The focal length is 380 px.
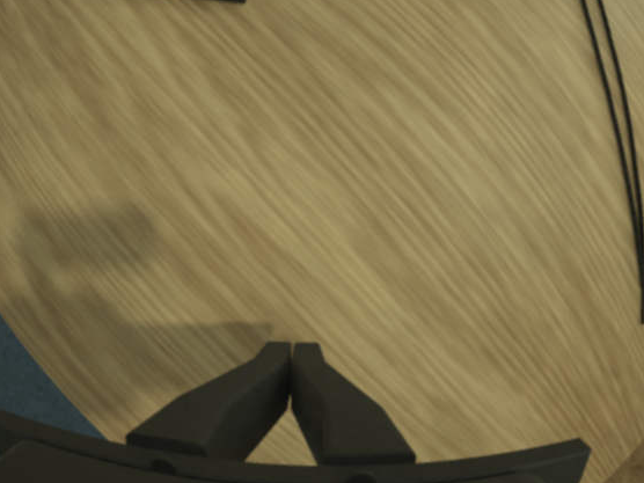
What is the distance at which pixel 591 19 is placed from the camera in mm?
155

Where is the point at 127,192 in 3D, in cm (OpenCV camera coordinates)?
(-8.7, -2.2, 15.5)

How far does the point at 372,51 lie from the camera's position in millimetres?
154

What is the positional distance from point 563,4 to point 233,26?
17.7 cm

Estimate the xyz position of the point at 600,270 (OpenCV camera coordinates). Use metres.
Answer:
(0.149, 0.015, 0.167)

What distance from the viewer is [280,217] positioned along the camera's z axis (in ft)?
0.520

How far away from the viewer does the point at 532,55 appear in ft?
0.512

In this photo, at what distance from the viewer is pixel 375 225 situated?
0.526 ft

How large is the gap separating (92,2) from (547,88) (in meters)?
0.236

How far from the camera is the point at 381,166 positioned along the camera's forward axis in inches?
6.23

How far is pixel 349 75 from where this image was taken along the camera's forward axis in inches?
6.08

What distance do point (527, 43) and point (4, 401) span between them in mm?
1473

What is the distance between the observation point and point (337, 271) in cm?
16.1

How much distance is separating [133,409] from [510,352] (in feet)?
0.625

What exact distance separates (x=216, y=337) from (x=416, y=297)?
91 millimetres

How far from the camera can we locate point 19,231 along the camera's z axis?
15.4cm

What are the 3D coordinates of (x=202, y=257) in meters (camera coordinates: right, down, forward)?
(-0.052, 0.007, 0.159)

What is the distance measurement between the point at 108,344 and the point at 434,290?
15.6 cm
